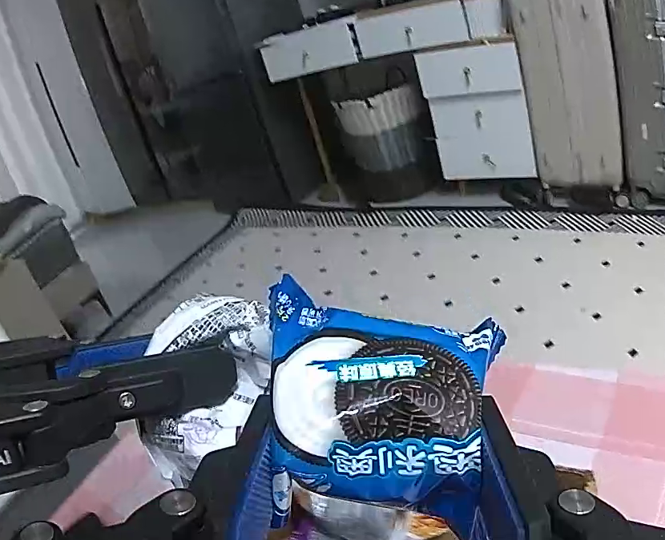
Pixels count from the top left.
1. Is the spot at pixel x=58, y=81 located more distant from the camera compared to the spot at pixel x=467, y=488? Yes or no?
Yes.
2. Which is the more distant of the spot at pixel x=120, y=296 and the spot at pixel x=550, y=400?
spot at pixel x=120, y=296
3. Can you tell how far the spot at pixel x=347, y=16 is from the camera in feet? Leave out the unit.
6.3
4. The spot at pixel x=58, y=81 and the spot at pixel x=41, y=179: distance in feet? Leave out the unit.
3.0
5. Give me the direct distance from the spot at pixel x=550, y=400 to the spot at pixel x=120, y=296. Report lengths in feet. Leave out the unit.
8.1
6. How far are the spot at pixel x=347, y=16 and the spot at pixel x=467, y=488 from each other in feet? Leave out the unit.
7.0
